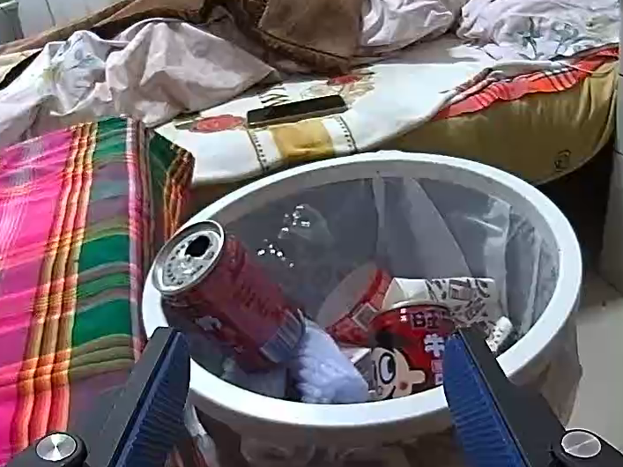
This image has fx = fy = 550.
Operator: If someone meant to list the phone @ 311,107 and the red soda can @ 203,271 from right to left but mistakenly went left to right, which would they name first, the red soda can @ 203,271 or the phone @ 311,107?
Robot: the red soda can
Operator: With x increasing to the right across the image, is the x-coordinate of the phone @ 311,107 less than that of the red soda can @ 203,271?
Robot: no
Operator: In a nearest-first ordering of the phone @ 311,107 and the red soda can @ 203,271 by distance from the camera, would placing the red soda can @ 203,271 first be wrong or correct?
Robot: correct
